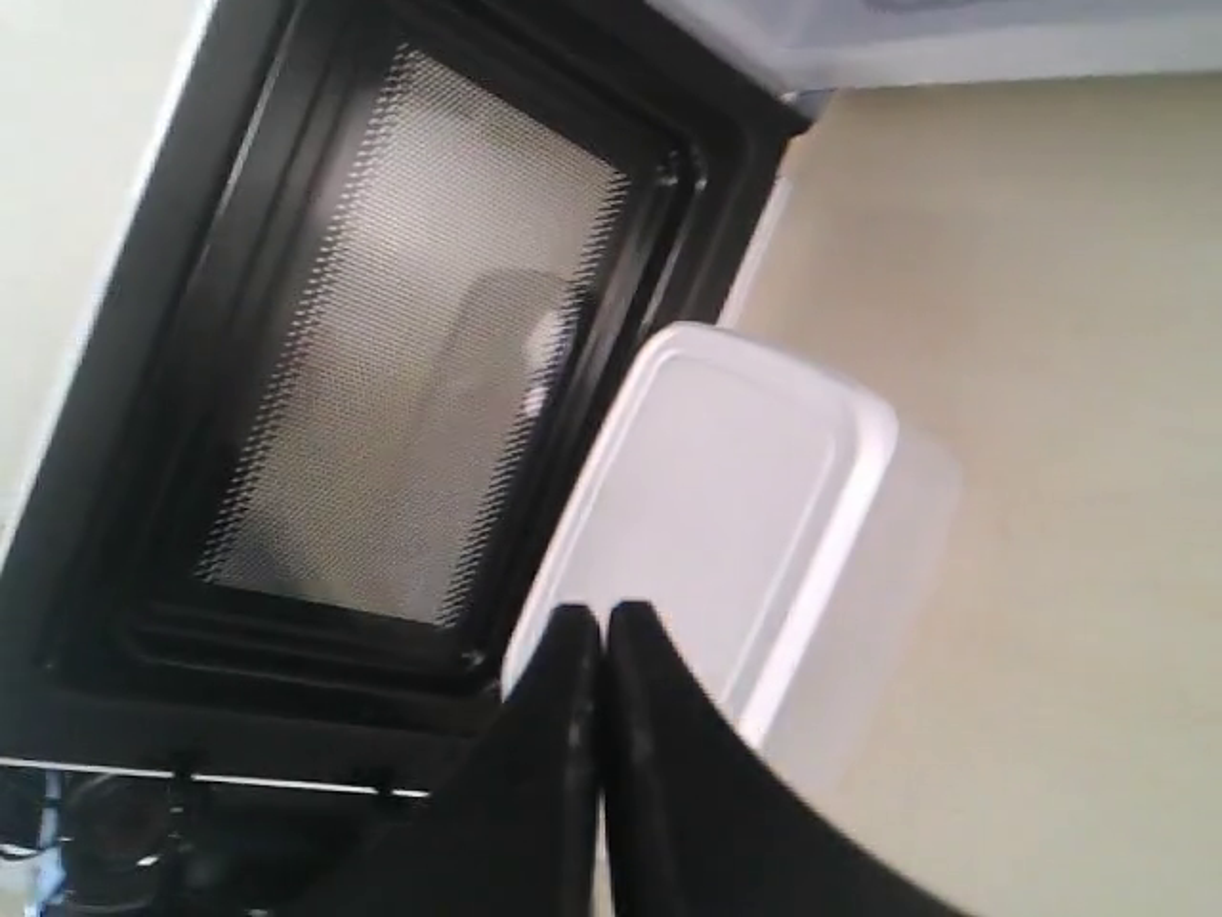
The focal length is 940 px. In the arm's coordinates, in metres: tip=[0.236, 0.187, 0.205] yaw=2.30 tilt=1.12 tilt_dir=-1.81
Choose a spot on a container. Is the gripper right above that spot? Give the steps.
Container: pixel (734, 516)
Where the gripper would land: (1215, 802)
Gap right in the image ≈ -0.107 m
Gap up in the image ≈ 0.094 m
Image right, in the arm's axes = (cos(yaw), sin(yaw)) = (cos(2.30), sin(2.30)) = (-0.666, 0.746)
Image up, in the arm's axes = (-sin(yaw), cos(yaw)) = (-0.746, -0.666)
Move = gap right × image right + gap up × image up = -0.107 × (-0.666, 0.746) + 0.094 × (-0.746, -0.666) = (0.001, -0.142) m
Goal = tip + move = (0.236, 0.187) + (0.001, -0.142) = (0.237, 0.045) m
Length of the move = √(0.001² + (-0.142)²) = 0.142 m
Lined up (within 0.02 m)? 0.142 ≥ 0.02, so no
